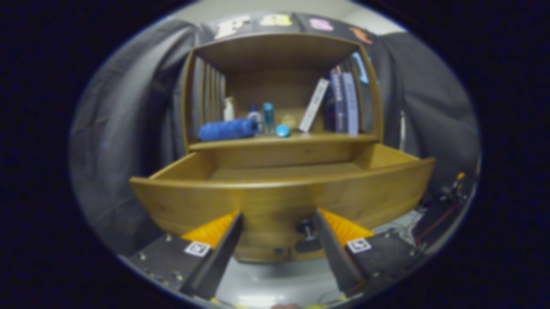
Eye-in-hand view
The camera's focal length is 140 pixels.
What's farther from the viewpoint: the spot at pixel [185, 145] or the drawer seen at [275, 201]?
The spot at pixel [185, 145].
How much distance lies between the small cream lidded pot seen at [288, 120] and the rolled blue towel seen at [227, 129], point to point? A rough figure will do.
265 millimetres.
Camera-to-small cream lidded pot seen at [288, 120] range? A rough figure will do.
539 millimetres.
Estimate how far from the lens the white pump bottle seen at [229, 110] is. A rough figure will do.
521 millimetres.
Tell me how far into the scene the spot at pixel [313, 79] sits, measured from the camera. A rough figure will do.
580 millimetres.
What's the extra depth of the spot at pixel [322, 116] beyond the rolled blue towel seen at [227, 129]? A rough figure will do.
257 millimetres.
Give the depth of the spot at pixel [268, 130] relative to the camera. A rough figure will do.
574 millimetres.
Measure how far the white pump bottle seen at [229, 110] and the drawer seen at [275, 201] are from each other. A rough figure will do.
518 millimetres.
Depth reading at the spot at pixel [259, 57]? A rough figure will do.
415 millimetres.
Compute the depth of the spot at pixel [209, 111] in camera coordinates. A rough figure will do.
432 millimetres.
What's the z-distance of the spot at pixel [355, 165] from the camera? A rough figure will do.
434 millimetres.
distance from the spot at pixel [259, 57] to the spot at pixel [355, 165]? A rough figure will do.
599 millimetres.
